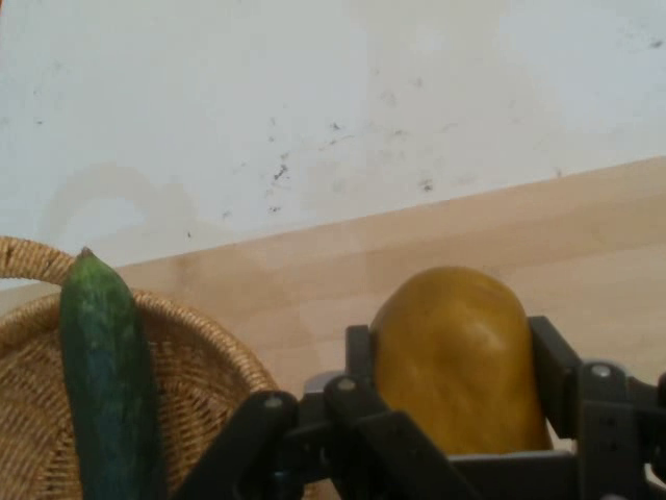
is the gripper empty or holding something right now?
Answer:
It's holding something, a rounded yellow-brown item between its fingers.
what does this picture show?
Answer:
A black gripper holds a rounded yellow-brown item over a light wood surface, next to a wicker basket with a dark green cucumber-like vegetable, with a scuffed white area behind.
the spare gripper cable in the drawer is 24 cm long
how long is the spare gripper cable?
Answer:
The spare gripper cable is 24 cm long.
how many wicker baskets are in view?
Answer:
just one
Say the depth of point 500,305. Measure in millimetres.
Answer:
172 millimeters.
